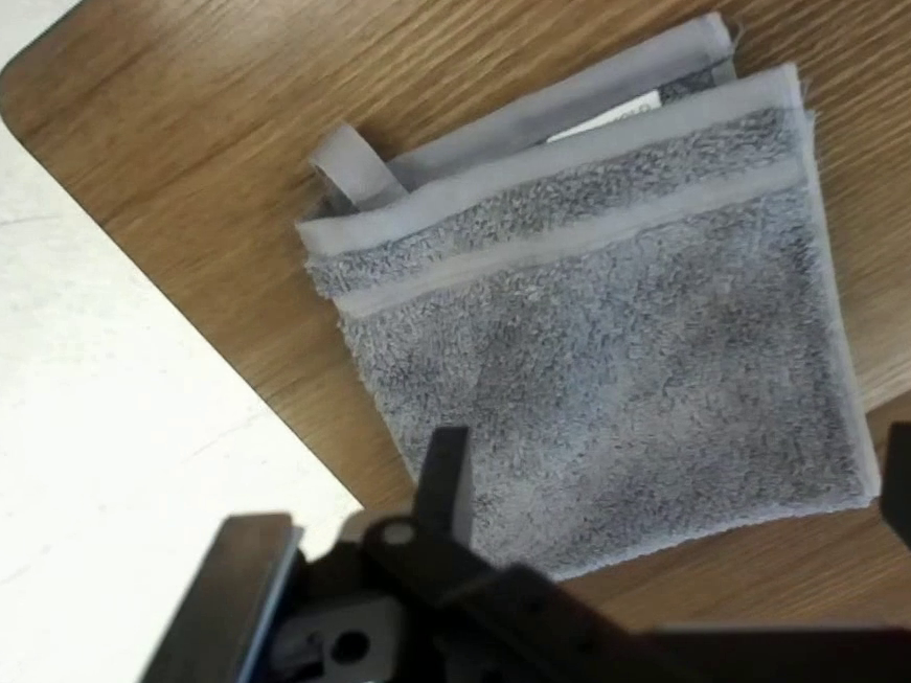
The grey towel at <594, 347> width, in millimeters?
Approximately 171 mm.
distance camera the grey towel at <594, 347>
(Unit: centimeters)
It's 26.6 cm away.
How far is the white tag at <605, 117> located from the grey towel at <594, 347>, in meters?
roughly 0.077 m
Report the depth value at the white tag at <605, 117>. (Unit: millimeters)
It's about 256 mm away.
